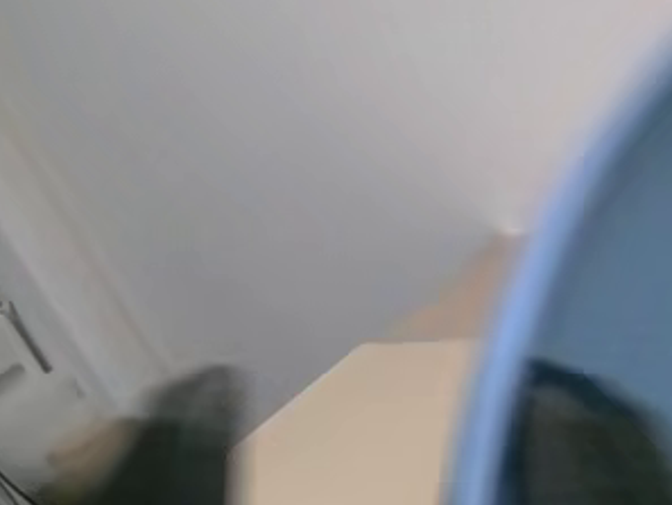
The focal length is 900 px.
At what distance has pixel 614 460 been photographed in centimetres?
7.6

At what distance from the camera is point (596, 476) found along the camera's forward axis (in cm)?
7.5

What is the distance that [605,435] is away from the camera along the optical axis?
0.257ft

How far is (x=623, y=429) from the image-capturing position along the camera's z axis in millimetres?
79

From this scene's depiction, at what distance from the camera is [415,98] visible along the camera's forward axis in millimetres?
869

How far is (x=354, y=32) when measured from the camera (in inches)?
34.58
